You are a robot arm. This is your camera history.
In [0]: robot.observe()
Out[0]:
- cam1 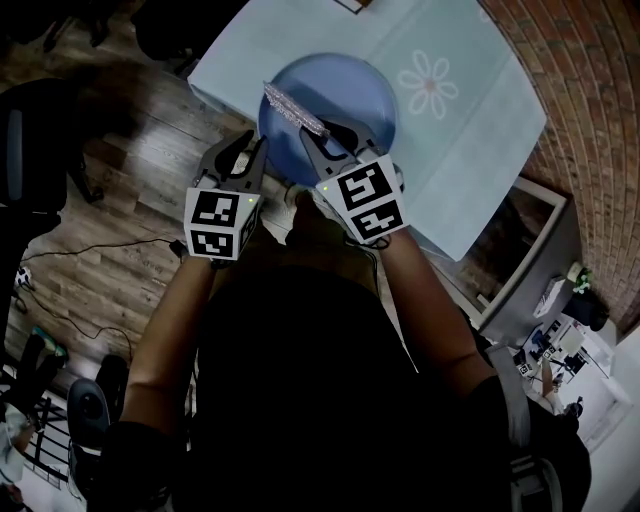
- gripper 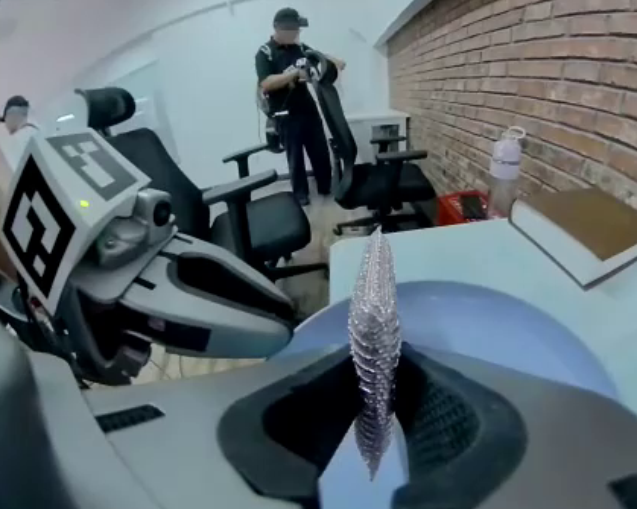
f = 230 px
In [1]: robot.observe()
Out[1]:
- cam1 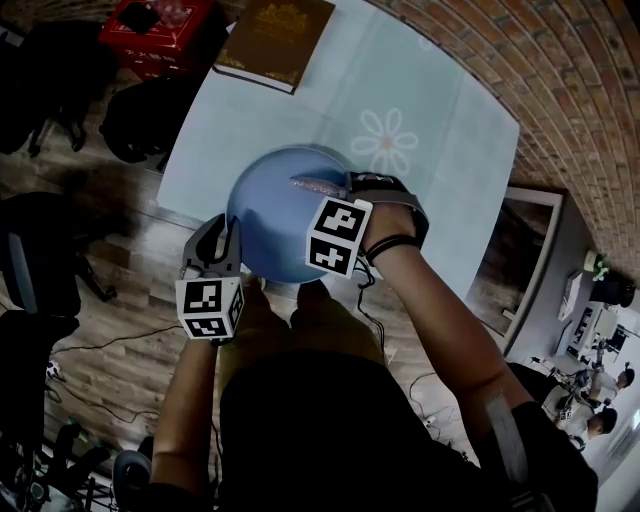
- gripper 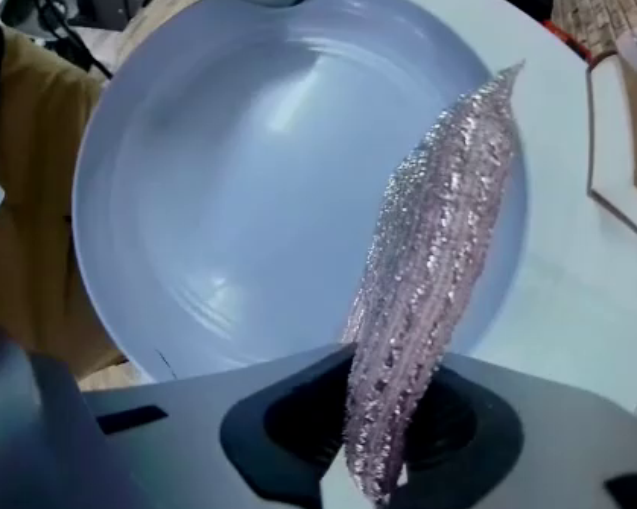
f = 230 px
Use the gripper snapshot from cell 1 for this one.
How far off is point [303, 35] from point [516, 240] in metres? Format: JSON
{"result_m": 0.179}

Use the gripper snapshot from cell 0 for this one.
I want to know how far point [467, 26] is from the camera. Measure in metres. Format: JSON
{"result_m": 0.561}

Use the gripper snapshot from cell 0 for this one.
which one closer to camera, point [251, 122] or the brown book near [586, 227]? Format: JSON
{"result": "brown book near [586, 227]"}

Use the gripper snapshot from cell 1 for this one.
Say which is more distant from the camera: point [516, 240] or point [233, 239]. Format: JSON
{"result": "point [233, 239]"}

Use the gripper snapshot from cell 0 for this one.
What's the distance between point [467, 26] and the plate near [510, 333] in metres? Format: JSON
{"result_m": 1.181}

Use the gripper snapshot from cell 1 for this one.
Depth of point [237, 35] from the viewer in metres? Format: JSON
{"result_m": 0.114}

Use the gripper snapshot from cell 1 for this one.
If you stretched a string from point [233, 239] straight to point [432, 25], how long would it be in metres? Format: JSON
{"result_m": 0.175}

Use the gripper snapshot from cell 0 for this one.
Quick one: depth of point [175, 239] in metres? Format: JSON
{"result_m": 0.178}

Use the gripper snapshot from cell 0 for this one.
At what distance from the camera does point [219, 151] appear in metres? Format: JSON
{"result_m": 2.593}

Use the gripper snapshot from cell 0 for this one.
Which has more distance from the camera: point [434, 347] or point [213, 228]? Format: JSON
{"result": "point [213, 228]"}

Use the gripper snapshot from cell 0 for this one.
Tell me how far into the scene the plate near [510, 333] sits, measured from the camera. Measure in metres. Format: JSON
{"result_m": 0.146}

